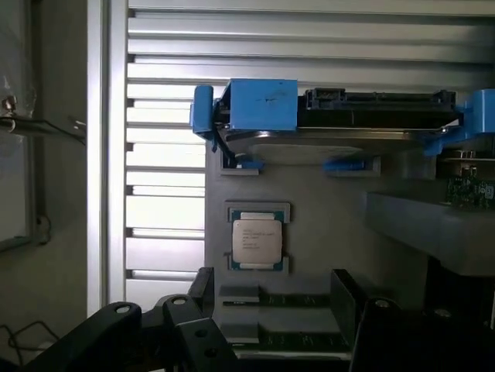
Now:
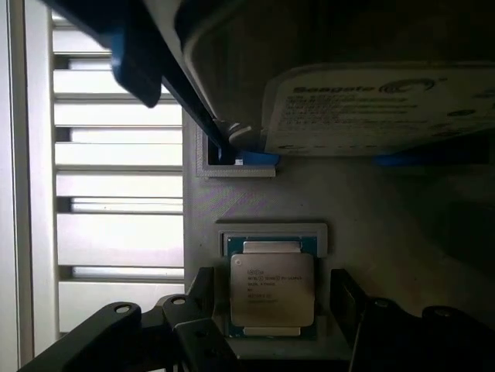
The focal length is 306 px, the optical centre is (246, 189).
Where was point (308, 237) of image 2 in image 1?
[278, 211]
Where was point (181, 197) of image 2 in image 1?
[203, 186]
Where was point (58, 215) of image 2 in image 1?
[127, 197]
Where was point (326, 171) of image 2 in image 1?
[291, 172]
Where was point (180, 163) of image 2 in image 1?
[203, 166]
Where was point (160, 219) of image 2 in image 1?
[190, 200]
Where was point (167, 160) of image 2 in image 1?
[195, 164]
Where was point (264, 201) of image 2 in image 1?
[253, 189]
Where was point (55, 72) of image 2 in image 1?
[128, 109]
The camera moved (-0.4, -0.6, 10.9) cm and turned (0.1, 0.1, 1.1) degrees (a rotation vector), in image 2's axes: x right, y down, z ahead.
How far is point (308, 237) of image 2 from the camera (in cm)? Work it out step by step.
In image 1: (278, 211)
Lens distortion: small
Corrected for the turn = (278, 211) rotated by (-0.1, -0.1, -1.1) degrees = (278, 211)
Parallax in x = 278 - 308 = -30 px
Pixels from centre = 278 - 246 = 32 px
Depth = (focal length * move right - pixels from centre * move ahead) / parallax = (306 * (-0.4) - 32 * 10.9) / (-30) = (-122.4 - 348.8) / (-30) = -471.2 / (-30) = 15.7 cm
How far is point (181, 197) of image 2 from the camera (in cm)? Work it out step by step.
In image 1: (203, 186)
Lens distortion: small
Corrected for the turn = (203, 186) rotated by (-0.1, -0.1, -1.1) degrees = (202, 187)
Parallax in x = 202 - 181 = 21 px
Pixels from centre = 202 - 246 = -44 px
Depth = (focal length * move right - pixels from centre * move ahead) / parallax = (306 * (-0.4) - (-44) * 10.9) / 21 = (-122.4 - (-479.6)) / 21 = 357.2 / 21 = 17.0 cm
